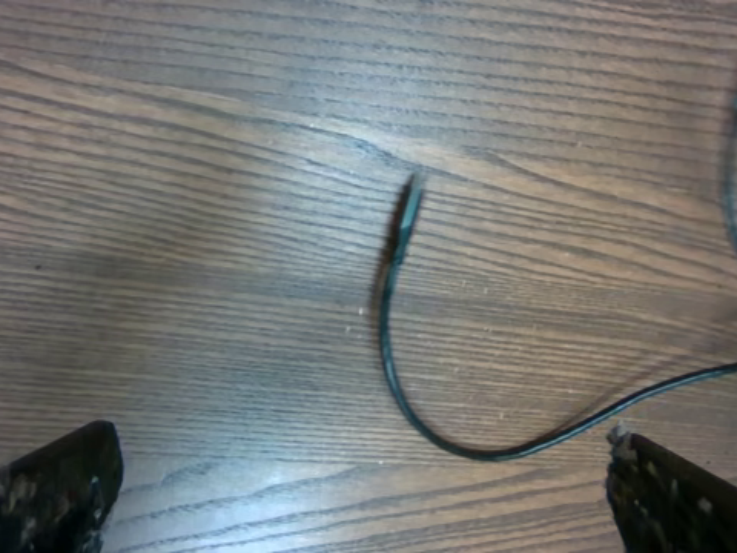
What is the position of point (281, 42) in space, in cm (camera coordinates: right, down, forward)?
(-3.8, -10.2, 21.7)

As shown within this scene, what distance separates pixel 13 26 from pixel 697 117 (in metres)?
0.33

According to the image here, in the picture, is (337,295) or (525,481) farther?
(525,481)

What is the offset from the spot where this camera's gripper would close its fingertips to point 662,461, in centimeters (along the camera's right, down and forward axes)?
(4.8, -0.4, -1.5)

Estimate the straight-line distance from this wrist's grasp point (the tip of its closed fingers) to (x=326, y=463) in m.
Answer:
0.17

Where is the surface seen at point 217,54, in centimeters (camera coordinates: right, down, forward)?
(-6.4, -9.4, 21.2)

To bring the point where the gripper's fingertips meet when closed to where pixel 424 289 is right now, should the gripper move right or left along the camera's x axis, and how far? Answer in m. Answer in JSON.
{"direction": "right", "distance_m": 0.028}

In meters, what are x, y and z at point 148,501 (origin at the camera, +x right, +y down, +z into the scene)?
(-0.104, 0.106, 0.234)

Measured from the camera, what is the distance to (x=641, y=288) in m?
0.28

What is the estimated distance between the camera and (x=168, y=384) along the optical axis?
22.8 cm

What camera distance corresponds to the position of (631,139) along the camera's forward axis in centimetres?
26.1

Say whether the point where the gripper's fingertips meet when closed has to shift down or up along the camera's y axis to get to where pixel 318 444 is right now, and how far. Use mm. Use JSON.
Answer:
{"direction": "down", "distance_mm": 50}

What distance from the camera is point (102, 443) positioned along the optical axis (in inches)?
3.48

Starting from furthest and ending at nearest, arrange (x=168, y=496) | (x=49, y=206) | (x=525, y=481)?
1. (x=525, y=481)
2. (x=168, y=496)
3. (x=49, y=206)

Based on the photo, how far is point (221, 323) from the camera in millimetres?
229

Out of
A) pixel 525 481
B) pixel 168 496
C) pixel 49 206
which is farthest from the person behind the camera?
pixel 525 481

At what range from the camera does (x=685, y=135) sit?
268 millimetres

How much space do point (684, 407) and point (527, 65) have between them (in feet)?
0.72

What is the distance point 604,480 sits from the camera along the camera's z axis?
291 mm

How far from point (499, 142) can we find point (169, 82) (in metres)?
0.15

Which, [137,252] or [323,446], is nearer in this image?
[137,252]

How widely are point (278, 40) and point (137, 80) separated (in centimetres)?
6.1

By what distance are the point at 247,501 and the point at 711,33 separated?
343mm

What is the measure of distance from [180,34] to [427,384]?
19.7 centimetres

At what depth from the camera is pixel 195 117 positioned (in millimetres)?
214

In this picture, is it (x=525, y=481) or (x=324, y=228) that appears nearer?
(x=324, y=228)

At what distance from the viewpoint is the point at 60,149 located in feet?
0.67
